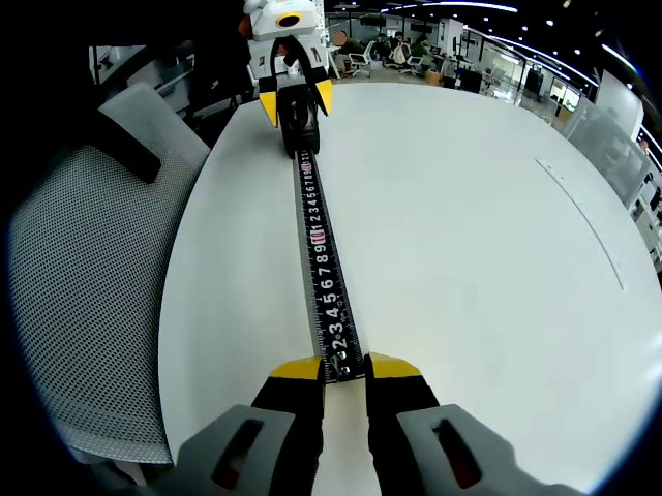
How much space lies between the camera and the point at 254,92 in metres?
0.779

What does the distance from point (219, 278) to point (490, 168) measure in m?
0.349

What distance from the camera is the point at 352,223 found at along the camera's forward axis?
18.8 centimetres

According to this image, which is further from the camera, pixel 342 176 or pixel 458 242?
pixel 342 176

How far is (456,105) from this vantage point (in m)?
0.398

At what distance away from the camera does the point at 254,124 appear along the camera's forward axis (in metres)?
0.346

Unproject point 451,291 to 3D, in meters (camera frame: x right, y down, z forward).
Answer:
(0.084, 0.029, 0.147)

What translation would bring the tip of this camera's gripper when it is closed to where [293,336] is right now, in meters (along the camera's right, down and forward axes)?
(-0.035, -0.006, 0.011)

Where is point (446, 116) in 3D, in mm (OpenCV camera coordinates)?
(217, -278, 342)

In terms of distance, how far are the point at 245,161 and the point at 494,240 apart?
0.314 metres

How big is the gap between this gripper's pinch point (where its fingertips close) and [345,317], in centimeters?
2.3

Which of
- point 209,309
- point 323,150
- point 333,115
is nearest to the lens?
point 209,309

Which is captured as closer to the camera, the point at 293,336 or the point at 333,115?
the point at 293,336

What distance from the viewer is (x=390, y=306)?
0.477ft

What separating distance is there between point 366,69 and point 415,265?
15.339 ft

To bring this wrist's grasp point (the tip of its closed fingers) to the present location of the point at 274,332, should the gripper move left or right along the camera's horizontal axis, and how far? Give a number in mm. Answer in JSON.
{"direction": "left", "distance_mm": 48}

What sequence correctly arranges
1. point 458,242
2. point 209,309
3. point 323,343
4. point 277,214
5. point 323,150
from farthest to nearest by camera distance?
point 323,150, point 277,214, point 458,242, point 209,309, point 323,343

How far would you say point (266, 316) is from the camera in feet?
0.476

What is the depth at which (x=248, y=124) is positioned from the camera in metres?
0.352

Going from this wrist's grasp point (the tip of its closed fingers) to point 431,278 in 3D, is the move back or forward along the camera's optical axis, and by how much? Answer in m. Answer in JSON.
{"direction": "forward", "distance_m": 0.029}

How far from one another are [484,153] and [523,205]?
115 millimetres

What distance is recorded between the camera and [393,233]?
18.0cm

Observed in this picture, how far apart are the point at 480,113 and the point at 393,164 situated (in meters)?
0.421

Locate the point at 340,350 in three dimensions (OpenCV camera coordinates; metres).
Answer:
(0.001, 0.055, 0.115)

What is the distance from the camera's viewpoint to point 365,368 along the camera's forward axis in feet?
0.339

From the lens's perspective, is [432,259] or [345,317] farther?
[432,259]

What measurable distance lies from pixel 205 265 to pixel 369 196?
0.551ft
